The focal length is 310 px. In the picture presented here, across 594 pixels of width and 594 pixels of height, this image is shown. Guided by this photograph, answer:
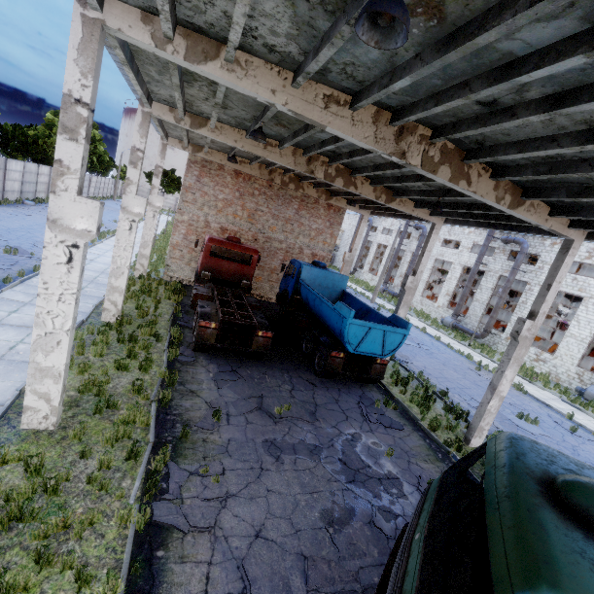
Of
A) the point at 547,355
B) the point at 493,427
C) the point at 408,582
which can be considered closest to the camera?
the point at 408,582

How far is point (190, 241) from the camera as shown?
1920 cm

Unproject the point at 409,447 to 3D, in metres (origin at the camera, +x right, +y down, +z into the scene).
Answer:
(3.58, 4.78, 9.90)

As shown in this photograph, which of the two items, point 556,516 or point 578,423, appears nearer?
point 556,516

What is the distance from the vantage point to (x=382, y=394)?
1305cm

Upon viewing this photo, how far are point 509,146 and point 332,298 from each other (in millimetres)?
11453

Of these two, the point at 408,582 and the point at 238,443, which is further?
the point at 238,443

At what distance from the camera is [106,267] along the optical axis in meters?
18.2

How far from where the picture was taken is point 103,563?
461 centimetres

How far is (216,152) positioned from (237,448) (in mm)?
15737

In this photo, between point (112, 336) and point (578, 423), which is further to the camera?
point (578, 423)

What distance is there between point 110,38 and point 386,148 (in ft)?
18.8

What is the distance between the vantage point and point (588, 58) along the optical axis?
3423mm

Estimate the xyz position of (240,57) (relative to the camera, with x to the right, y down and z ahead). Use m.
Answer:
(-1.01, -4.30, 5.58)

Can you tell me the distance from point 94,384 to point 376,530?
299 inches

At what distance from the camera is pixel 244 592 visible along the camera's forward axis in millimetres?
4805

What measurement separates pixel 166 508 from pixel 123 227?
9194 millimetres

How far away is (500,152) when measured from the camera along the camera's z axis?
262 inches

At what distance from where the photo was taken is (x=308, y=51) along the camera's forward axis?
5.12m

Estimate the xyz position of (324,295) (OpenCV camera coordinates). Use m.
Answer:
(1.48, -0.11, 16.96)

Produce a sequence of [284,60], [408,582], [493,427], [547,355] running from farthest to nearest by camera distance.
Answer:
[547,355], [493,427], [284,60], [408,582]

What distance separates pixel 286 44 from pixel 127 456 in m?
8.14

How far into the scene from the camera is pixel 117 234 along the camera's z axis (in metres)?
11.1
